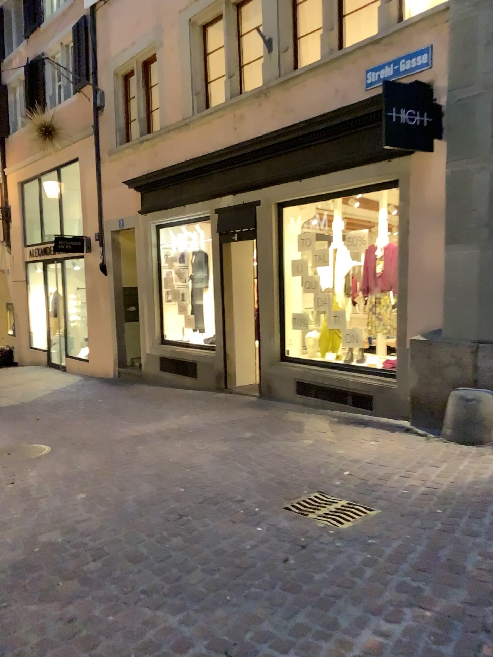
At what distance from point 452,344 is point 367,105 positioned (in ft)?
7.46

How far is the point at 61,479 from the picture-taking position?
431 cm

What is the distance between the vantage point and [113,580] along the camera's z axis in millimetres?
2604

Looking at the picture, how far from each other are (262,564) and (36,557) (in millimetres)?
1221

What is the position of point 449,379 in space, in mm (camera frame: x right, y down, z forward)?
(1764, 507, 4719)

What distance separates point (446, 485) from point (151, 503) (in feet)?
6.51

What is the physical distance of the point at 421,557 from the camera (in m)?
2.67

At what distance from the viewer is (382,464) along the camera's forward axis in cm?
411

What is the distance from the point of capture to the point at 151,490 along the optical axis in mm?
3957

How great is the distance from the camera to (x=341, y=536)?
2.97 metres

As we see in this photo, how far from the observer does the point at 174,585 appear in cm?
253

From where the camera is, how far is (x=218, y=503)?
3598 mm

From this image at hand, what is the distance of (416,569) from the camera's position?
2.55 m

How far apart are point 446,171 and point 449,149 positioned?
19cm

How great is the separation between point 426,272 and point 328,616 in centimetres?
341

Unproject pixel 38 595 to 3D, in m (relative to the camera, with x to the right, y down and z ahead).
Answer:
(-0.95, 1.26, 2.50)

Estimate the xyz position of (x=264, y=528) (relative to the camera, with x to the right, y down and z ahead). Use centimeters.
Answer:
(11, 118, 312)
